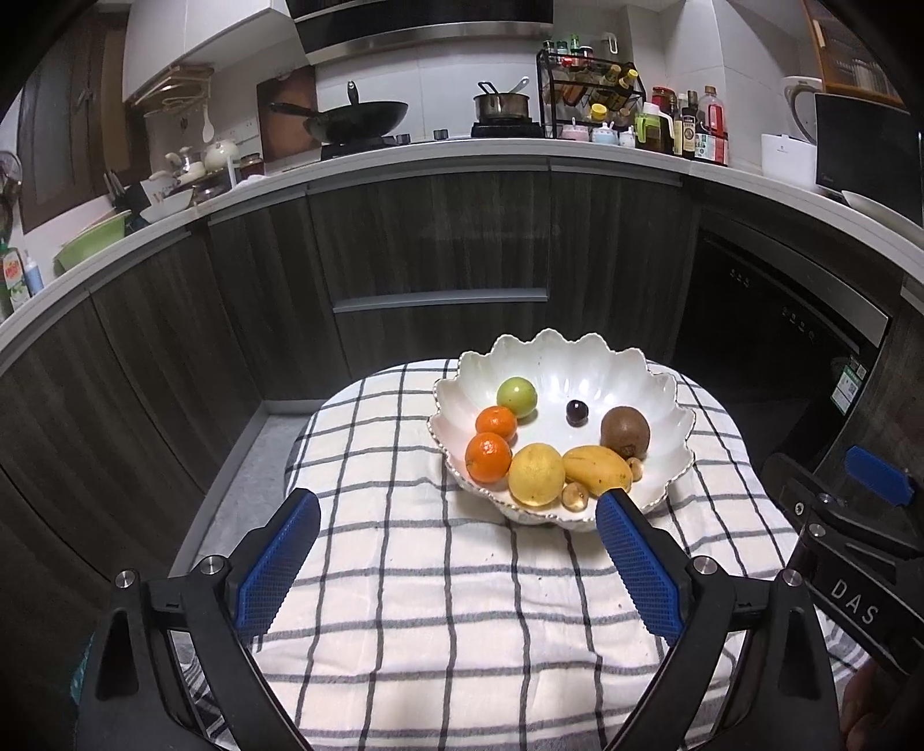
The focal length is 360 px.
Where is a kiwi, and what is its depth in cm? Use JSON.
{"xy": [624, 431], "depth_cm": 33.8}
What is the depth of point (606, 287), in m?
0.864
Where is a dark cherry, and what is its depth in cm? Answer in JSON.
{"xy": [576, 412], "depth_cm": 40.6}
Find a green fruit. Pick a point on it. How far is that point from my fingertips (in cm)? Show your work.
Where the fingertips would meet: pixel (457, 485), depth ~ 13.1 cm
Green fruit: pixel (516, 394), depth ~ 40.6 cm
Forward = object depth - fingertip depth = 40.6 - 13.1 = 27.5 cm
Right of the fingertips ~ 6.8 cm
Down from the fingertips ~ -3.3 cm
Total distance = sqrt(forward**2 + right**2 + down**2) = sqrt(27.5**2 + 6.8**2 + (-3.3)**2) = 28.5 cm
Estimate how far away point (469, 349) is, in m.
1.010
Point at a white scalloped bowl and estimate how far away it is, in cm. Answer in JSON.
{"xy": [577, 359], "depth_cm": 46.1}
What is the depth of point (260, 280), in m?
0.885
